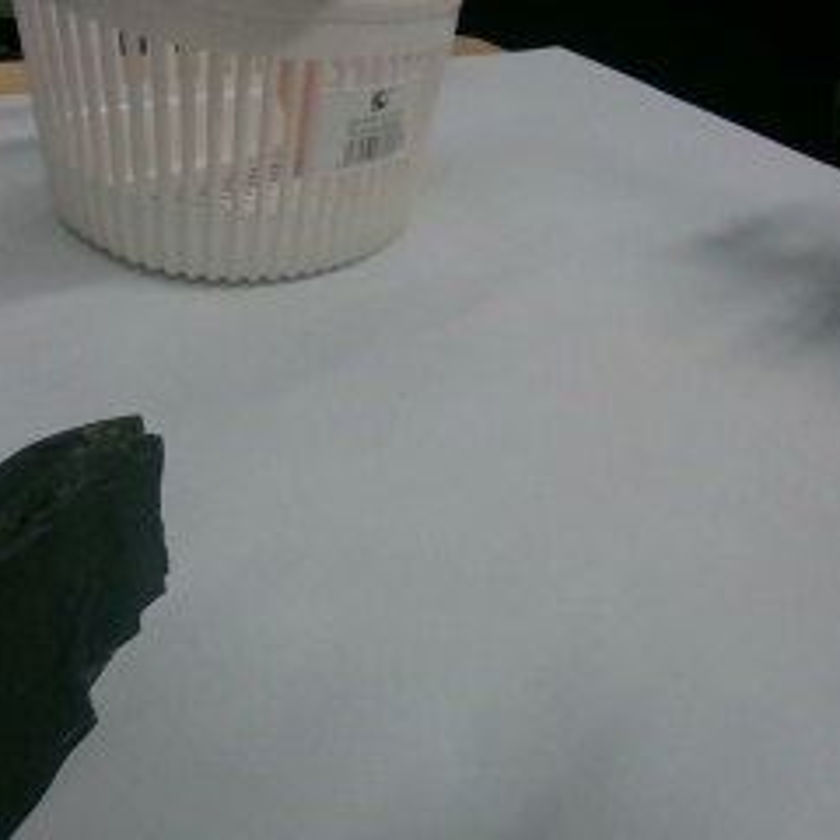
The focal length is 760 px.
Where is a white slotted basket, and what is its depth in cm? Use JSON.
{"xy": [232, 113], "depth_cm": 23.4}
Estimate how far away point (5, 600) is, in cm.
6.1
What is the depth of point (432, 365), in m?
0.27
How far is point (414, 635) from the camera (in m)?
0.18
